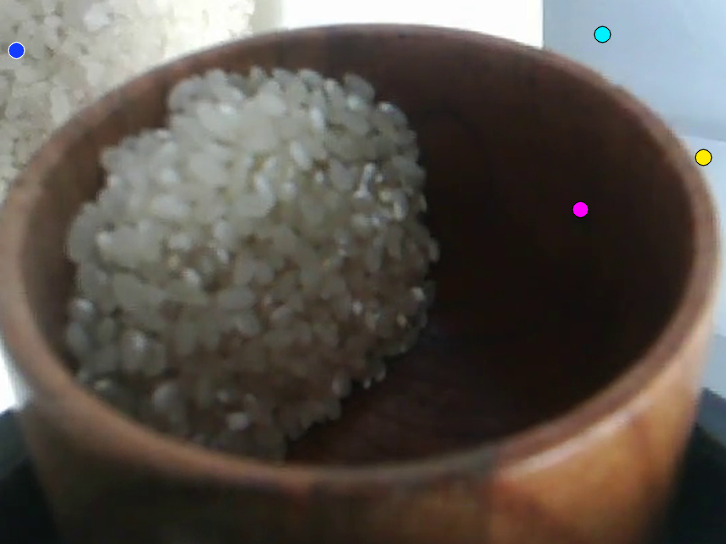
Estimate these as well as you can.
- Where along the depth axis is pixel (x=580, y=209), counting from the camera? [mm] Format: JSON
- {"value_mm": 94}
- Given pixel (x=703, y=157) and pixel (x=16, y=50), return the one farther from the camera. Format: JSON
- {"value": "pixel (x=703, y=157)"}
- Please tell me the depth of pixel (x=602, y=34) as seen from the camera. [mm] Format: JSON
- {"value_mm": 525}
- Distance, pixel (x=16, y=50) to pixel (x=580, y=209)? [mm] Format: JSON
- {"value_mm": 118}
